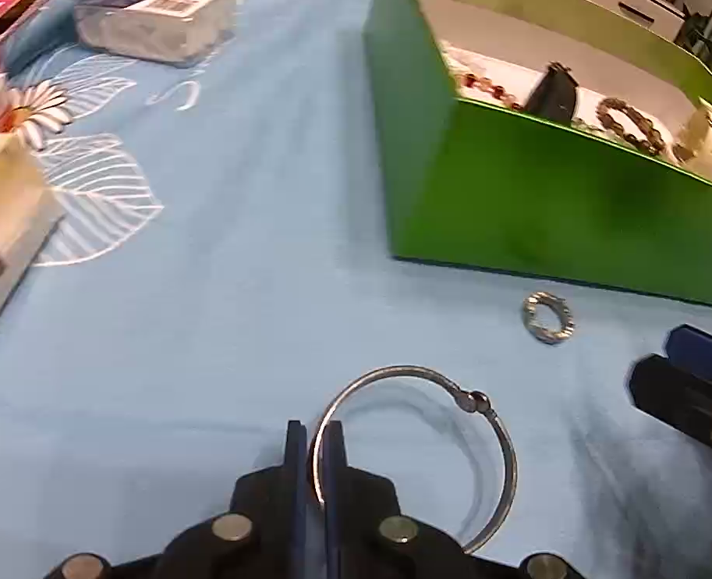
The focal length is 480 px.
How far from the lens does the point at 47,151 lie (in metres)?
0.178

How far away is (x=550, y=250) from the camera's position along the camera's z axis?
179 millimetres

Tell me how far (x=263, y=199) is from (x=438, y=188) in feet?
0.237

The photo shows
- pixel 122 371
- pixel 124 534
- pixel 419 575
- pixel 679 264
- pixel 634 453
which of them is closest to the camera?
pixel 419 575

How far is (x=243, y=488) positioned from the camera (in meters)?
0.090

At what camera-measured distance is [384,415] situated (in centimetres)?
14.7

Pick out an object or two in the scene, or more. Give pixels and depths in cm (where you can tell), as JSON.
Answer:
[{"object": "silver bangle", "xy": [499, 442]}, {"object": "blue floral tablecloth", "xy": [195, 325], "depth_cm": 15.0}]

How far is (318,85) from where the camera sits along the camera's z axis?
0.797ft

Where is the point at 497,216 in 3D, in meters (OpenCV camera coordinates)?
(0.050, -0.026, 0.163)

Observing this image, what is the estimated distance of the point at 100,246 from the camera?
0.517 ft

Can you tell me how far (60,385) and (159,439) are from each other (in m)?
0.038

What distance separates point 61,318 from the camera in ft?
0.456

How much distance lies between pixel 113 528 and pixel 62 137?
0.563 ft

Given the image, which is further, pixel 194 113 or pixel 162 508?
pixel 194 113

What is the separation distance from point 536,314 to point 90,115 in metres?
0.222

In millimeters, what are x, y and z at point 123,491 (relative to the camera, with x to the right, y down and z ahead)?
(-65, 57, 115)

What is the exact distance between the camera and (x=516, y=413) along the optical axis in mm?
157

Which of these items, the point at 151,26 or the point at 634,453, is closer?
the point at 634,453
